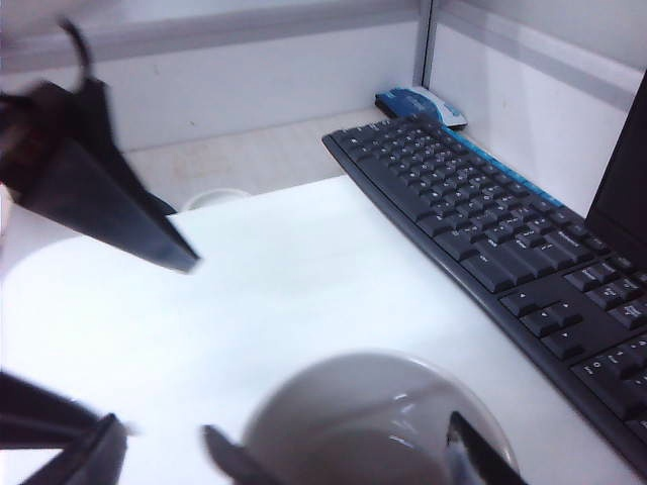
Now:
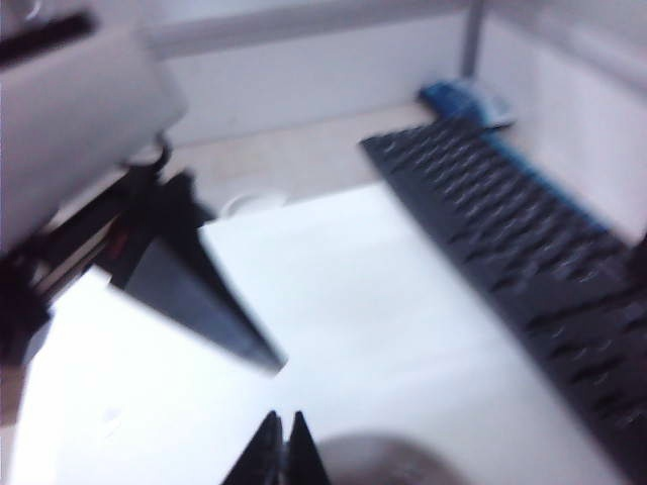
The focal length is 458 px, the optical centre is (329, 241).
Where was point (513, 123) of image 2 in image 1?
[466, 124]
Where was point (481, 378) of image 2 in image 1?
[452, 344]
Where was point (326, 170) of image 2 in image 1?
[289, 168]
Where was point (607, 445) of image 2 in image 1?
[577, 393]
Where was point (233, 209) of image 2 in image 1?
[193, 206]
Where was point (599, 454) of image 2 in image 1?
[570, 406]
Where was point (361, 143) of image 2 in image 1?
[327, 136]
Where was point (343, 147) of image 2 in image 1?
[306, 148]
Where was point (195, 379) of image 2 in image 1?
[161, 361]
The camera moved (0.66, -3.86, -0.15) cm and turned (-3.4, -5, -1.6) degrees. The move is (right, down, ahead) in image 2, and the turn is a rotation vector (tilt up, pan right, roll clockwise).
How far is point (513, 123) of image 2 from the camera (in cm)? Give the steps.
In image 1: (466, 124)
Lens distortion: small
With the camera's turn undone = (466, 124) rotated by (3.4, 5, 1.6) degrees = (517, 95)
Parallax in y = 95 - 123 = -28 px
Pixels from centre = 95 - 241 = -146 px
Depth = (focal length · move down - pixels from centre · move ahead) / parallax = (458 · (-3.86) - (-146) · (-0.15)) / (-28) = (-1767.88 - 21.9) / (-28) = -1789.78 / (-28) = 63.9 cm
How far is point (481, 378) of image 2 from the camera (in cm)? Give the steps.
In image 1: (452, 344)
Lens distortion: small
With the camera's turn undone = (452, 344) rotated by (3.4, 5, 1.6) degrees = (492, 322)
Parallax in y = 322 - 378 = -56 px
Pixels from centre = 322 - 241 = 81 px
Depth = (focal length · move down - pixels from centre · move ahead) / parallax = (458 · (-3.86) - 81 · (-0.15)) / (-56) = (-1767.88 - (-12.15)) / (-56) = -1755.73 / (-56) = 31.4 cm
